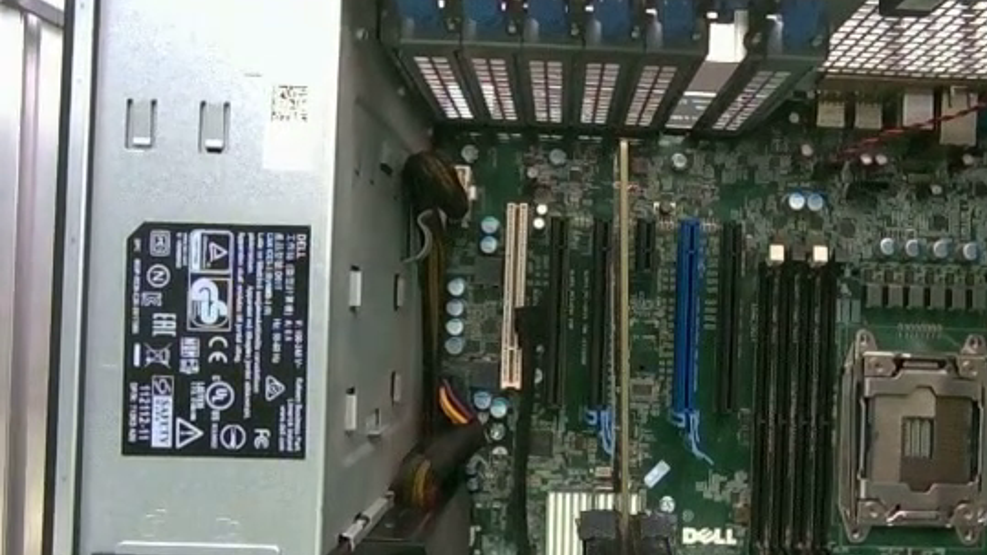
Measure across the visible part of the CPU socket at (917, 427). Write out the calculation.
Physical span ≈ 8.3 cm
Endpoints: (917, 354), (917, 526)
Apparent span = 526 - 354 = 172 px
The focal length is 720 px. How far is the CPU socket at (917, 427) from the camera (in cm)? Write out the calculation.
Distance from the camera = focal length * physical span / apparent span = 720 * 8.3 / 172 = 34.7 cm
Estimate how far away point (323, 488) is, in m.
0.201
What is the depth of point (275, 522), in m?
0.199
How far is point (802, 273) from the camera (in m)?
0.346
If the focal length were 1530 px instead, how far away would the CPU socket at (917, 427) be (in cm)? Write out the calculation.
Distance from the camera = focal length * physical span / apparent span = 1530 * 8.3 / 172 = 73.8 cm
